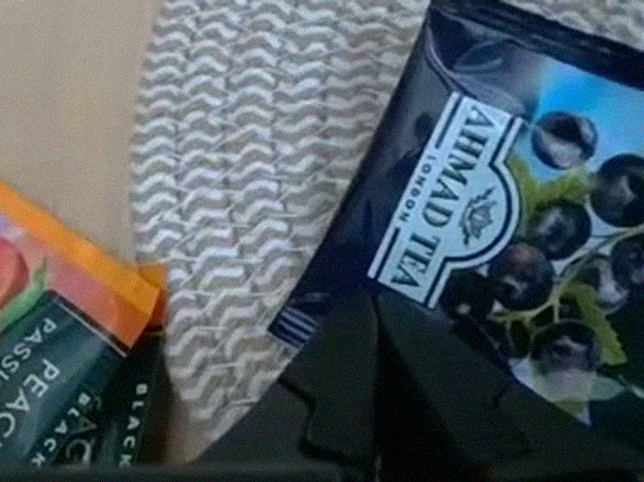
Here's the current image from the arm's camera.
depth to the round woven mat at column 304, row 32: 11.0 centimeters
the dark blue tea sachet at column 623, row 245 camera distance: 9.1 centimeters
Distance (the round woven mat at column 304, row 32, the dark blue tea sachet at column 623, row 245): 5.8 centimeters
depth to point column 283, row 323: 10.2 centimeters
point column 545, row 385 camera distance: 9.1 centimeters
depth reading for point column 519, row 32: 9.9 centimeters
